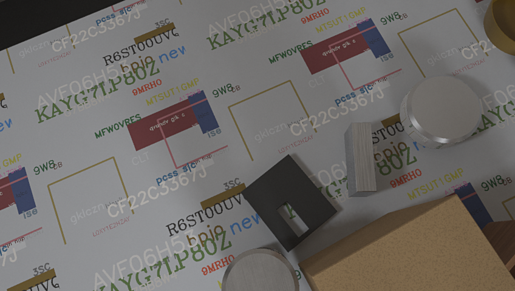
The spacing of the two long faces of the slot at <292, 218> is 16 millimetres.
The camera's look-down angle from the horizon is 75°.
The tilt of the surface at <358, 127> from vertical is 90°.
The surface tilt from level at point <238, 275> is 0°.
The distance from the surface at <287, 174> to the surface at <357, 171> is 84 millimetres.
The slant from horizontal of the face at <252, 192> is 0°.
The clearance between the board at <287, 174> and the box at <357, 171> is 23 millimetres.
